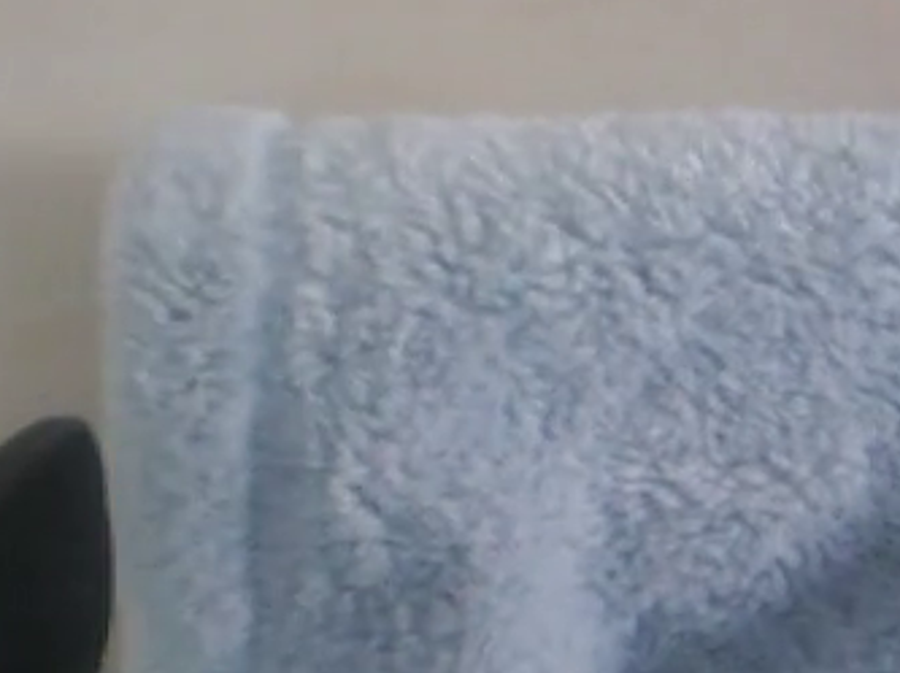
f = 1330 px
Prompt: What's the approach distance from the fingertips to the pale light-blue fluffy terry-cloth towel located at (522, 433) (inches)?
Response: 1.6in forward.

